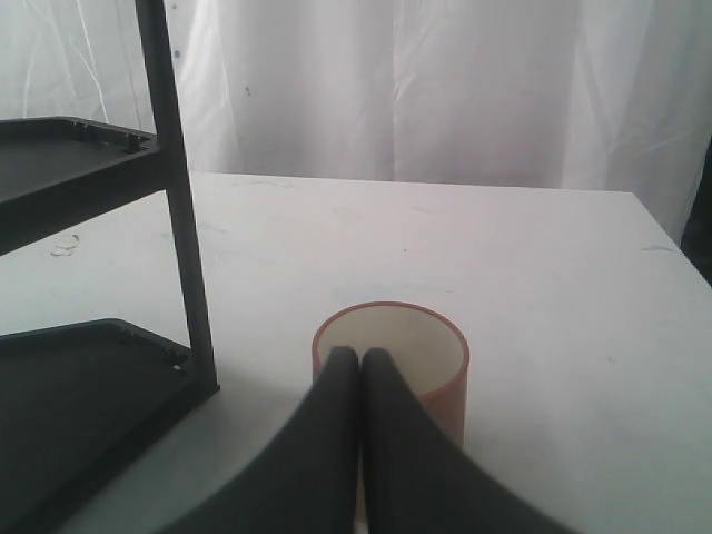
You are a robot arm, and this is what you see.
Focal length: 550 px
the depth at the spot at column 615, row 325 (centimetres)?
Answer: 48.4 centimetres.
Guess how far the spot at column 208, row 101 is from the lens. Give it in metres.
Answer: 0.823 metres.
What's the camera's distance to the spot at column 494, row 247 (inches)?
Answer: 24.3 inches.
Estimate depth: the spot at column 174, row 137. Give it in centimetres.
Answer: 30.2 centimetres.
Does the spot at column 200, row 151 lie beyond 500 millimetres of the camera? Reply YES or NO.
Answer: YES.
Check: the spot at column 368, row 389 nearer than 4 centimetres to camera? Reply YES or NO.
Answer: NO.
